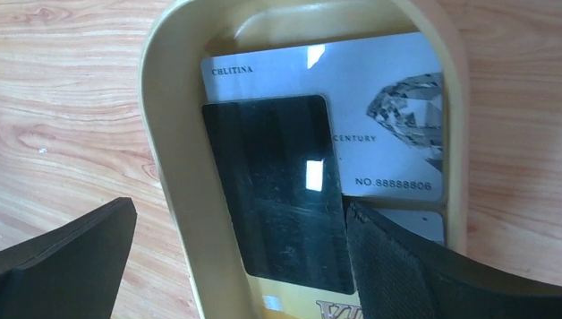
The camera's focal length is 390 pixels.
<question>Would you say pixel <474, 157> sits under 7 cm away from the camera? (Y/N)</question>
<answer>N</answer>
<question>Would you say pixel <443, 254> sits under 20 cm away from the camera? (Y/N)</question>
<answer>Y</answer>
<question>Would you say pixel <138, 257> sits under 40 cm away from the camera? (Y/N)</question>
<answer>Y</answer>
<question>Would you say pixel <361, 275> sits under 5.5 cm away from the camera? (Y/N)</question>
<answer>N</answer>
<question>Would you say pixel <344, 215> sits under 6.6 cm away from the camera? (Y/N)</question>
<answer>N</answer>
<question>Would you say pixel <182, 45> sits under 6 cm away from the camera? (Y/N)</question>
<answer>N</answer>
